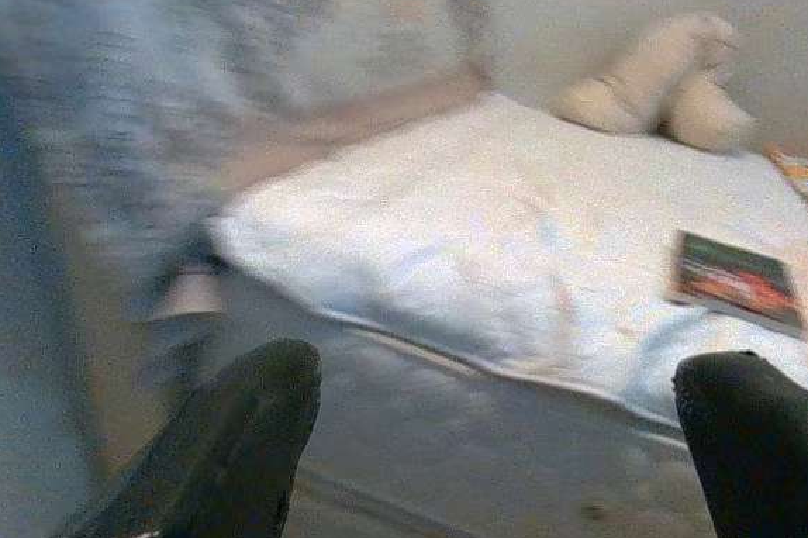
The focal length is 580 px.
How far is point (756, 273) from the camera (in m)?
0.70
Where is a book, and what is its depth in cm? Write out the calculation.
Location: (738, 282)
Edges: (672, 264), (797, 300)
Apparent size = √((797 - 672)² + (300 - 264)²) = 130 px
Physical size ≈ 14.3 cm
Distance = focal length · physical size / apparent size = 580 · 14.3 / 130 = 63.8 cm
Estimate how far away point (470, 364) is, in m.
0.60
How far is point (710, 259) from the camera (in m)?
0.72
